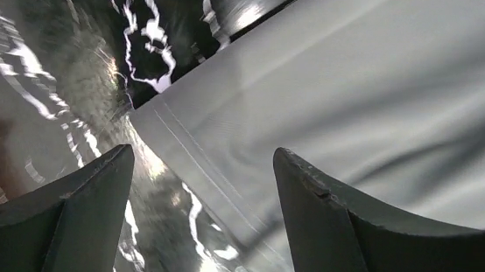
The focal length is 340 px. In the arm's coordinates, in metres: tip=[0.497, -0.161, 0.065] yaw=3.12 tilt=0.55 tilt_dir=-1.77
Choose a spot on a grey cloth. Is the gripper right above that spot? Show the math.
Grey cloth: at (362, 79)
Going straight down, the gripper lands at: (195, 116)
Gap right in the picture ≈ 0.096 m
Gap up in the picture ≈ 0.022 m
Picture right, in the arm's axes = (cos(yaw), sin(yaw)) = (cos(3.12), sin(3.12)) = (-1.000, 0.022)
Picture up, in the arm's axes = (-sin(yaw), cos(yaw)) = (-0.022, -1.000)
Move = gap right × picture right + gap up × picture up = 0.096 × (-1.000, 0.022) + 0.022 × (-0.022, -1.000) = (-0.096, -0.020) m
Target = tip + move = (0.497, -0.161) + (-0.096, -0.020) = (0.401, -0.181) m
Distance to move = √((-0.096)² + (-0.020)²) = 0.098 m
Lined up (within 0.02 m)? 0.098 ≥ 0.02, so no
